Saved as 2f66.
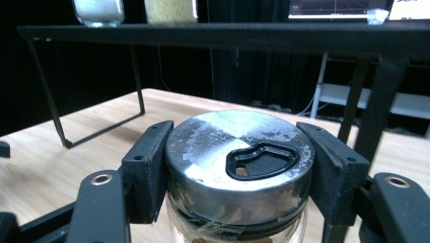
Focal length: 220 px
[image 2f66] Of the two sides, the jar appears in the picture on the left.
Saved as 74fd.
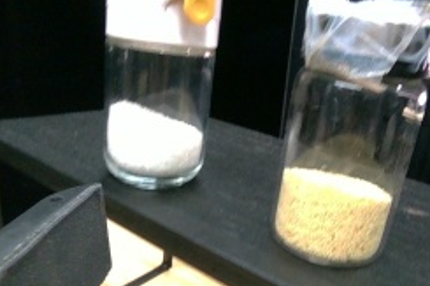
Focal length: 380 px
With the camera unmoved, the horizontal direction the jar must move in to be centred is left.
